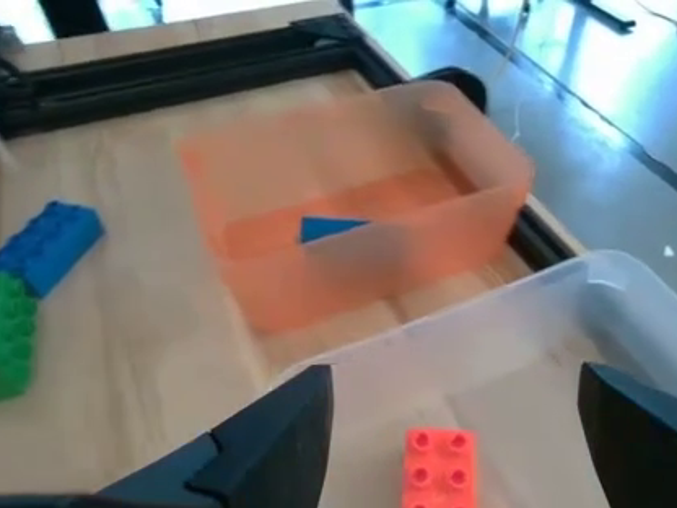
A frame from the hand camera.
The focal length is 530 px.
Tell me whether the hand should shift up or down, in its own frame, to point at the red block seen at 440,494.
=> down
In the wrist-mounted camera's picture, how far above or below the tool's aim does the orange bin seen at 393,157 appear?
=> 13 mm up
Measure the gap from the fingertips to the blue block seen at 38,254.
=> approximately 313 mm
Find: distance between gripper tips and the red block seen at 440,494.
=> approximately 131 mm
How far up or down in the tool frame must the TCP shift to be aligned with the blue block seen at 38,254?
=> 32 mm down
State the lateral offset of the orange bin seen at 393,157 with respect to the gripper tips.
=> 26 mm to the left
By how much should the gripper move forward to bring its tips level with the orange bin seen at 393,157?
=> approximately 313 mm
